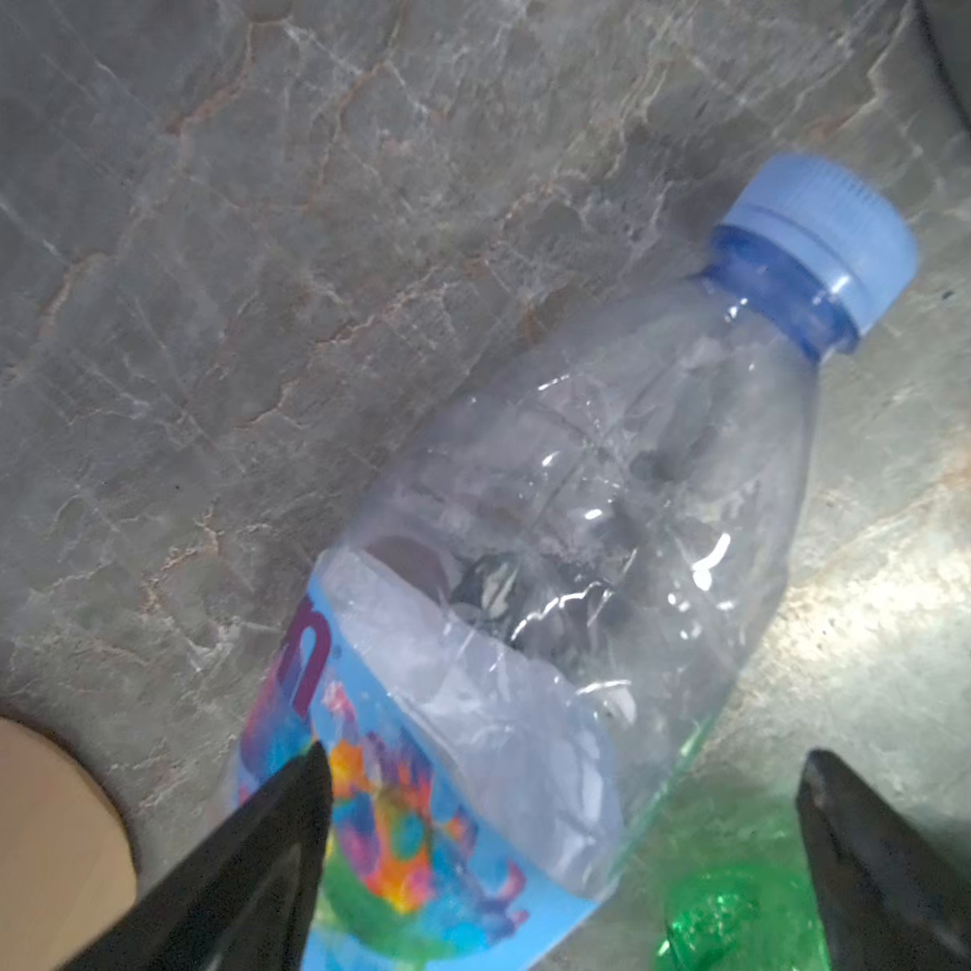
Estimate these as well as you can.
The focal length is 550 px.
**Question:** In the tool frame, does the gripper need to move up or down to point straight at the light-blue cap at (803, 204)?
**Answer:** up

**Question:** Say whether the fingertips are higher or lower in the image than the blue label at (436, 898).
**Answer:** higher

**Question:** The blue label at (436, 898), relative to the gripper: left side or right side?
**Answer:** left

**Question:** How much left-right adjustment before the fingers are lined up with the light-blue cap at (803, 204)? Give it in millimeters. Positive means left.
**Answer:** -40

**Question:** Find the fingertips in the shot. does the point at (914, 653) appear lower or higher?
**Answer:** higher

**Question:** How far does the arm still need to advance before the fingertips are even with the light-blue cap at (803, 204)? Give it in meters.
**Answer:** 0.030

